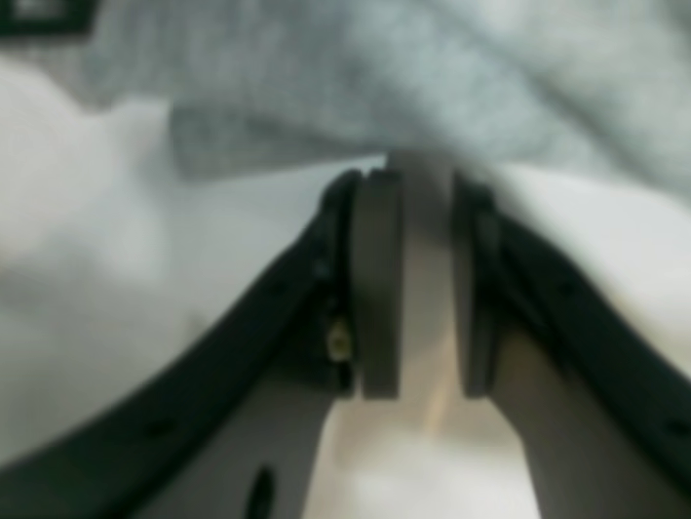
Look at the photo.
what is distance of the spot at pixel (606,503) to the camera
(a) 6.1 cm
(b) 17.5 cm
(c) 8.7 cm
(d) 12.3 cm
(a)
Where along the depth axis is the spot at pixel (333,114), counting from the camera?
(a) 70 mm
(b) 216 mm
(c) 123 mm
(c)
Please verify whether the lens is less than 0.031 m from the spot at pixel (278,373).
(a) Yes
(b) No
(b)
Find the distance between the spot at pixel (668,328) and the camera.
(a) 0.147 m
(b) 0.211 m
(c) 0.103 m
(c)
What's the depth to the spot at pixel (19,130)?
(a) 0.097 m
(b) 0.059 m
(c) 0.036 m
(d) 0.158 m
(d)
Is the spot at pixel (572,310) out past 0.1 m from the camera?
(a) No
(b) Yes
(a)
